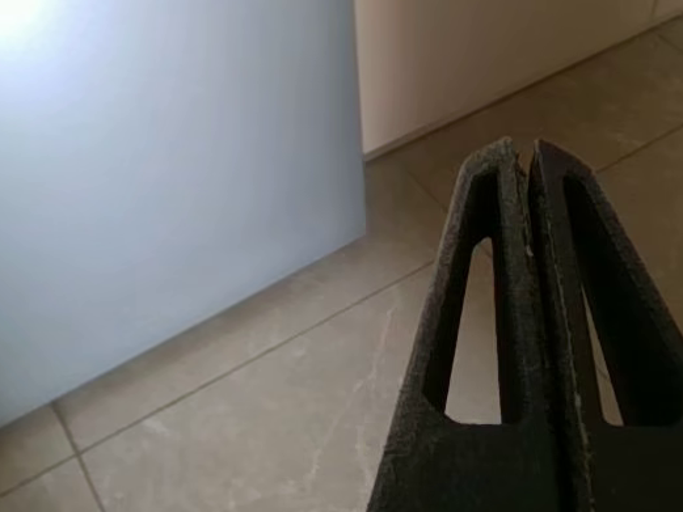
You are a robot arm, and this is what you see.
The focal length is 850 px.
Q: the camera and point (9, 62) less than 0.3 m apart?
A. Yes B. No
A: B
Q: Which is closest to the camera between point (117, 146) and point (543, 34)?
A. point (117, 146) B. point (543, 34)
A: A
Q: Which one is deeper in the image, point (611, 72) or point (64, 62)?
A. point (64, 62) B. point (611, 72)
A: B
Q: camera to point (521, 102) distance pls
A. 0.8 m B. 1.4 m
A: B
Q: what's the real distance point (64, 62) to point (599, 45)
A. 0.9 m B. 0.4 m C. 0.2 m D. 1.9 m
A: A
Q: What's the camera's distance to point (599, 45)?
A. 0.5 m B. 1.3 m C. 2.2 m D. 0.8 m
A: B
